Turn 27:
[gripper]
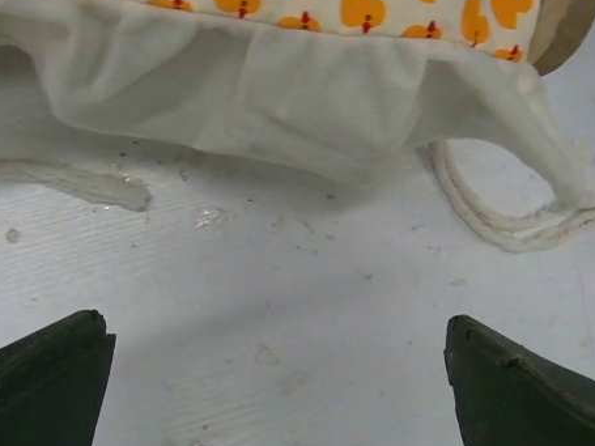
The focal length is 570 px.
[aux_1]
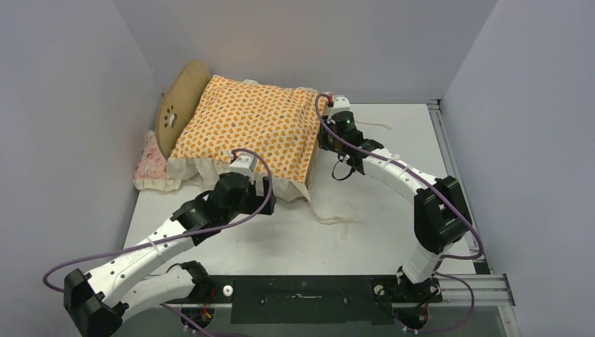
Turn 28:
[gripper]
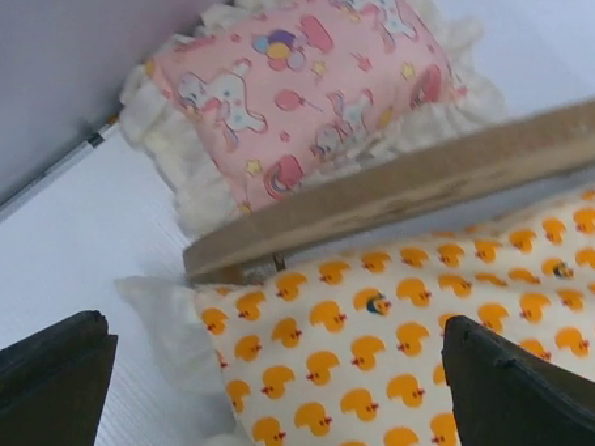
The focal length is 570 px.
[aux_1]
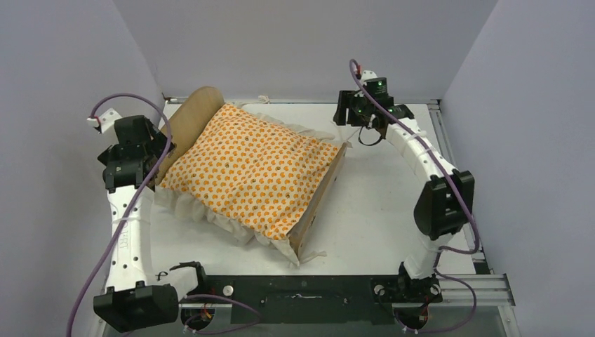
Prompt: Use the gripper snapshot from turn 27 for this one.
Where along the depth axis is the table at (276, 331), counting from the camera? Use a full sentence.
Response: The distance between the lens and the table at (276, 331) is 30.7 cm.

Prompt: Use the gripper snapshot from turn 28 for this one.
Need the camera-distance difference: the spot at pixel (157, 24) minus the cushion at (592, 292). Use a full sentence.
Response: The additional distance from the camera to the spot at pixel (157, 24), beyond the cushion at (592, 292), is 9.5 cm.

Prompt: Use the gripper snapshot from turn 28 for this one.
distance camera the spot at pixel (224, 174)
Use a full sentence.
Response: Looking through the camera, the spot at pixel (224, 174) is about 39.4 cm away.

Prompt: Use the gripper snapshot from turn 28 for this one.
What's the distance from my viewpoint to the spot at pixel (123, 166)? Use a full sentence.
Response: The estimated depth of the spot at pixel (123, 166) from the camera is 41.9 cm.

